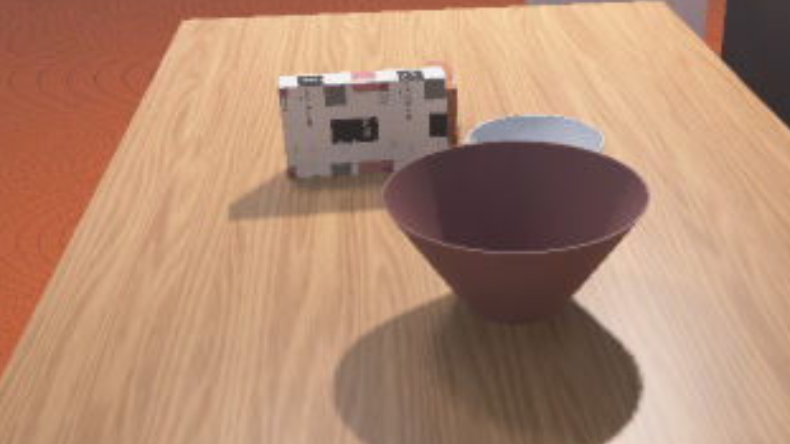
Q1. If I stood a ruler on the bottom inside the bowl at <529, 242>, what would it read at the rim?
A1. about 10.0 centimeters

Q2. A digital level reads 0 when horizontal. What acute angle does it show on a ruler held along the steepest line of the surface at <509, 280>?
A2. about 57°

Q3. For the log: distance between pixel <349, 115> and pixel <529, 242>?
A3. about 29.4 centimeters

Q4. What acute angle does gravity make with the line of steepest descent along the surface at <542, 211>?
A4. about 33°

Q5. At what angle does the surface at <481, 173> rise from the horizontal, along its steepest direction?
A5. about 58°

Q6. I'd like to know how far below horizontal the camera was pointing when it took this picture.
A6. about 26°

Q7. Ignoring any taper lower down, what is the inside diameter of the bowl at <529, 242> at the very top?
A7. about 22.5 centimeters

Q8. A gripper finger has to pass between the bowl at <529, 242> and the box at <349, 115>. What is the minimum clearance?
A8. about 18.8 centimeters

